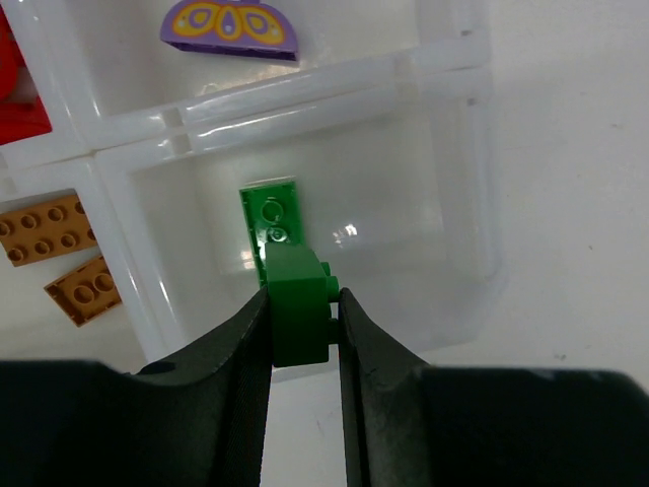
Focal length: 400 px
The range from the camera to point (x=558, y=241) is 26 cm.
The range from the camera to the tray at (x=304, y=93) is 15 cm.
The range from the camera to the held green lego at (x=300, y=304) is 13 cm.
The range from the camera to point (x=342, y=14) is 21 cm.
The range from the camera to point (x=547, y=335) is 28 cm.
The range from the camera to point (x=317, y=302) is 13 cm.
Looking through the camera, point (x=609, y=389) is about 3 cm away.
